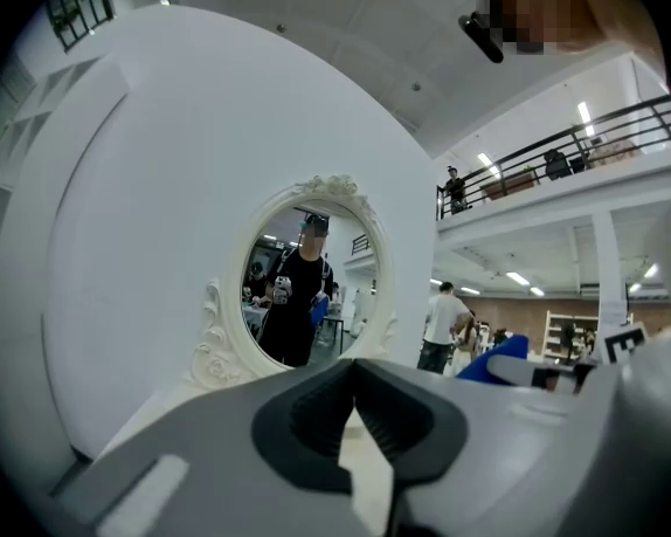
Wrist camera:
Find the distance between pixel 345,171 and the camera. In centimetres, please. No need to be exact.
62 centimetres.
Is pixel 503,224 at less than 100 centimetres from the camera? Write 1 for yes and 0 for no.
0
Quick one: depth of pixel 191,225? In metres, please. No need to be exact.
0.45 metres.
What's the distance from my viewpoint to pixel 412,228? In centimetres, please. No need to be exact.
72 centimetres.
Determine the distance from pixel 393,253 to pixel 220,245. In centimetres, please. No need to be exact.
57 centimetres.
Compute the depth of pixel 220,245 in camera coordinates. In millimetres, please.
467 millimetres.
